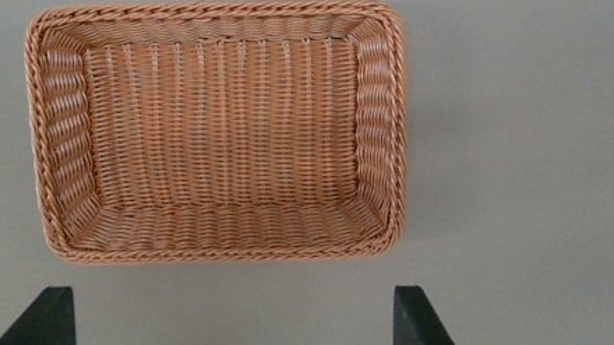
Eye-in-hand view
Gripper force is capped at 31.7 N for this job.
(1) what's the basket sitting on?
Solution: It's sitting on a plain grey surface.
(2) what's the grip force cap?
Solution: 31.7 N
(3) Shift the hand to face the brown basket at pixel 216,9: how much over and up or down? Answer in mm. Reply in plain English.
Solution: To face the brown basket at pixel 216,9 head-on, the hand should translate 37 mm to the left and 109 mm up.
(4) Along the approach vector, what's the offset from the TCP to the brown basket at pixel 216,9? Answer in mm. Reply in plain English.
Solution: In the gripper's forward direction, the gap from the tips to the brown basket at pixel 216,9 measures 325 mm.
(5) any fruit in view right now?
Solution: No, there's no fruit in view.
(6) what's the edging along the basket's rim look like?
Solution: The rim has a braided, rope-like edging.
